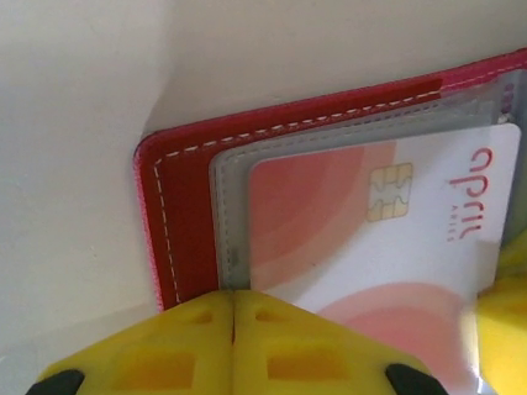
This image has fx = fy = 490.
(1) Determine the axial distance between the fingertips and the white-and-orange card at pixel x=375, y=237.
Solution: 0.8 centimeters
(2) From the jaws, how far left or right is the white-and-orange card at pixel x=375, y=237?
A) 2.8 centimeters right
B) 2.8 centimeters left
Solution: A)
(3) Is the separation between the red wallet at pixel x=172, y=157 and the tool tip below 9 centimeters?
A) No
B) Yes
Solution: B)
(4) how much up/down does the arm need to go, in the gripper's own frame, to face the white-and-orange card at pixel x=375, y=237 straight on
Solution: 1.2 centimeters up
